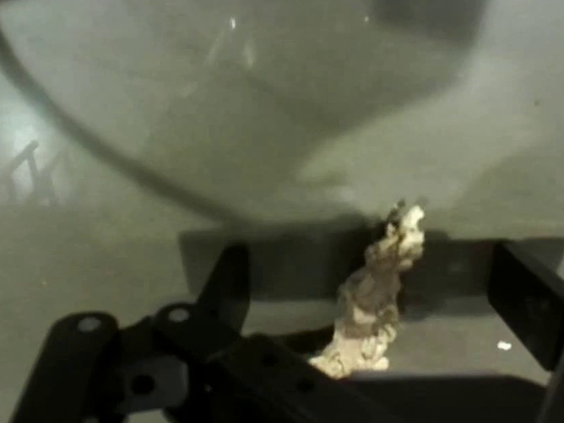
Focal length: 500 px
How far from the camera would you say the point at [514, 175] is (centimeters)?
From the viewpoint of this photo, the point at [514, 175] is 14.9 centimeters away.
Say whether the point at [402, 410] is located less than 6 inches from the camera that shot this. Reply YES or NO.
YES
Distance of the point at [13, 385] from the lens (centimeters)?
In this image, the depth of the point at [13, 385] is roughly 17.9 centimeters.
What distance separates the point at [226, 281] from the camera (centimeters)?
In camera coordinates, the point at [226, 281] has a depth of 13.4 centimeters.
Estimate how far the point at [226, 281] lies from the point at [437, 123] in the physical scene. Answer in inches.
The point at [226, 281] lies at a distance from the point at [437, 123] of about 2.9 inches.
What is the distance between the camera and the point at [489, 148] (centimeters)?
Seen from the camera, the point at [489, 148] lies at a depth of 14.4 centimeters.
